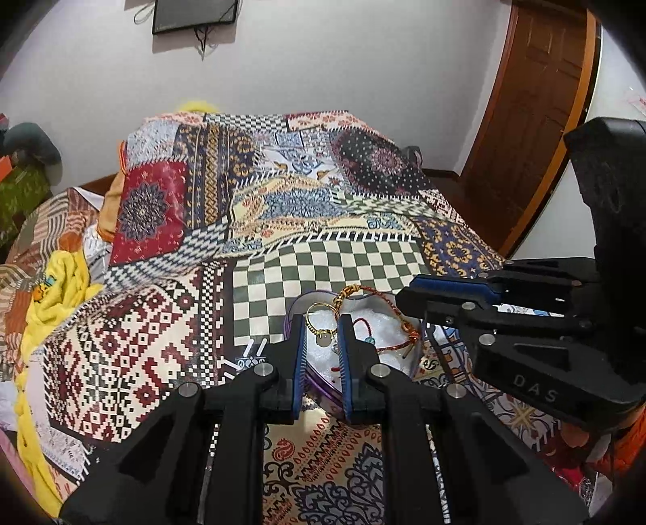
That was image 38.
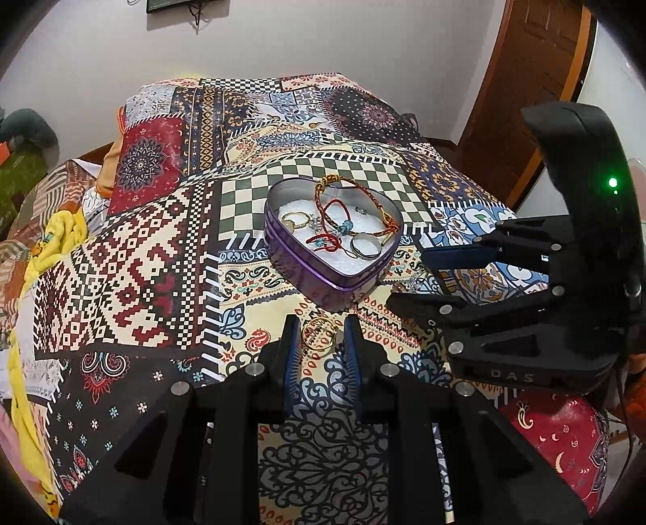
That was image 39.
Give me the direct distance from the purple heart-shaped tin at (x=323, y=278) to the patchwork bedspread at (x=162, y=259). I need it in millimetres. 128 mm
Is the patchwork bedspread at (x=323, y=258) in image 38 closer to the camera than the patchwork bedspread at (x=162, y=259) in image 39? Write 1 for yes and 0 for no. 0
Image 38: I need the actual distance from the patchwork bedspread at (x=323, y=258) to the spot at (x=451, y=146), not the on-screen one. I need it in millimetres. 2094 mm
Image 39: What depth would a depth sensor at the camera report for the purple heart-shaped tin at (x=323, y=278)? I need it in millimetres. 137 mm
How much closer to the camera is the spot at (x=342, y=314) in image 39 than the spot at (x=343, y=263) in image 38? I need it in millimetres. 87 mm
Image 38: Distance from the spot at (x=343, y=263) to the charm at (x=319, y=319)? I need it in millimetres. 79 mm
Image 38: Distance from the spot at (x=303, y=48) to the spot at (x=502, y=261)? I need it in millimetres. 1314 mm
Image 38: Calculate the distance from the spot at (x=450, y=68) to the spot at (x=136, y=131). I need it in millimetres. 1868 mm
